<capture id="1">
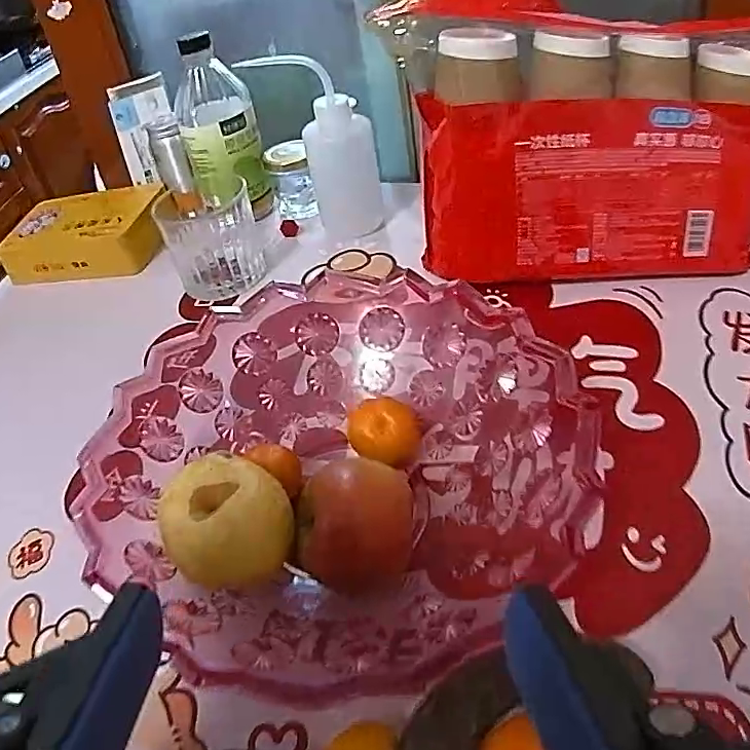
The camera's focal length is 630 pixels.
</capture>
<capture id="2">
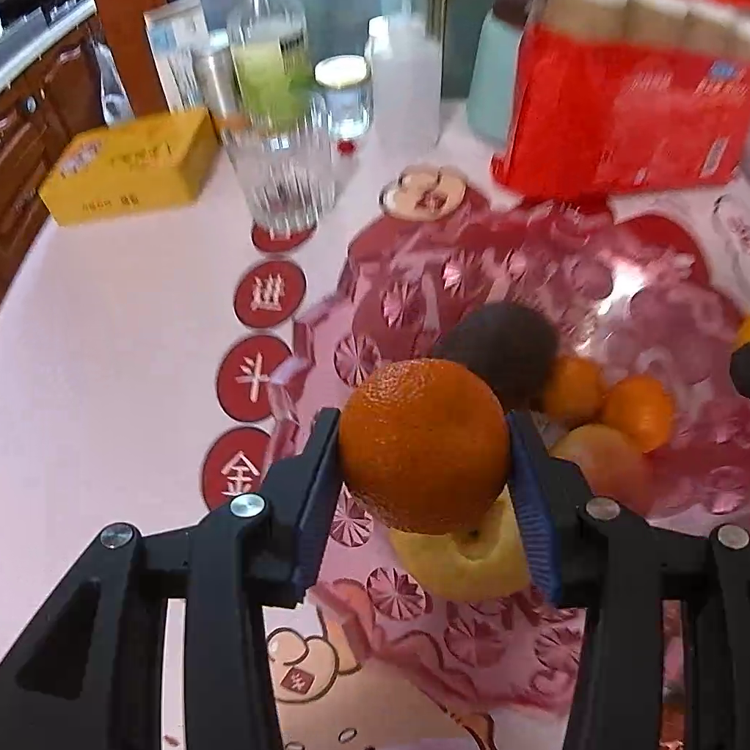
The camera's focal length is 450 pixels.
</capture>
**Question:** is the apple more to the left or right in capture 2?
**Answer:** Right.

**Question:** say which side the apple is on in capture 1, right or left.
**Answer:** Left.

